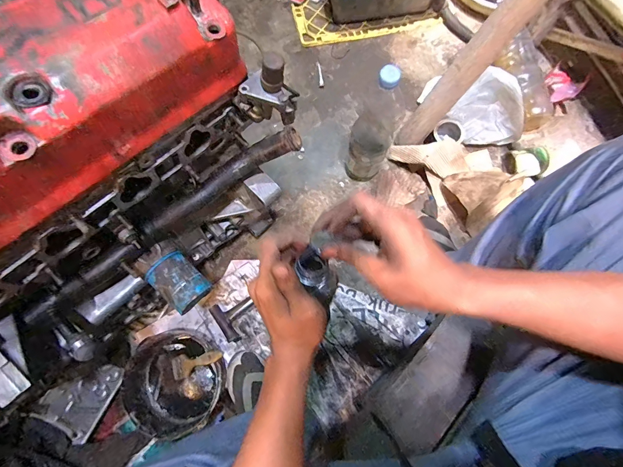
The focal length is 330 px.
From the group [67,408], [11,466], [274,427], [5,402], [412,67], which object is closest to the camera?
[274,427]

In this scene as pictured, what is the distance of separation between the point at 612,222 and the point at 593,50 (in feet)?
2.06

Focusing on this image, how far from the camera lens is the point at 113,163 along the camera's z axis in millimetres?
342

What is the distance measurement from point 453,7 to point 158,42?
2.907 ft

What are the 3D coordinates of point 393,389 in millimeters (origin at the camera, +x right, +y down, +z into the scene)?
(133, 252, 531)

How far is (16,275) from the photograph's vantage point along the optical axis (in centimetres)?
36.2

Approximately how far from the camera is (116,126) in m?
0.32

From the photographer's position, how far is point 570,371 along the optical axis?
36.8 centimetres

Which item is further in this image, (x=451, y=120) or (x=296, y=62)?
(x=296, y=62)

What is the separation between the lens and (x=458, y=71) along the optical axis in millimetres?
604

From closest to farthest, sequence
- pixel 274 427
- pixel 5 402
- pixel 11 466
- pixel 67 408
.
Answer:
pixel 274 427, pixel 5 402, pixel 11 466, pixel 67 408

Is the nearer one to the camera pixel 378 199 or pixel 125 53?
pixel 125 53

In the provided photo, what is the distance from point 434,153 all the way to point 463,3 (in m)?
0.46

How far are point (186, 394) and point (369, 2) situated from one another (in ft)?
3.49

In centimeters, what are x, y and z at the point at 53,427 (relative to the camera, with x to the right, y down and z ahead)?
(-50.2, 37.7, 65.0)

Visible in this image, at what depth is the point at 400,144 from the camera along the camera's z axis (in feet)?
2.60

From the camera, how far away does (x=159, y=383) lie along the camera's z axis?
0.72 m

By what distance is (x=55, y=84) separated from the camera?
27.2cm

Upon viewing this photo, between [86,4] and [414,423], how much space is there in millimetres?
652

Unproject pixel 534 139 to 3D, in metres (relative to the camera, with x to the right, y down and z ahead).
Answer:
(0.558, -0.234, 0.814)

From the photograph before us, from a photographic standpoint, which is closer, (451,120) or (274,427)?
(274,427)

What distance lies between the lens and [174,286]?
1.622ft

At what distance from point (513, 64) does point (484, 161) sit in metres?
0.25
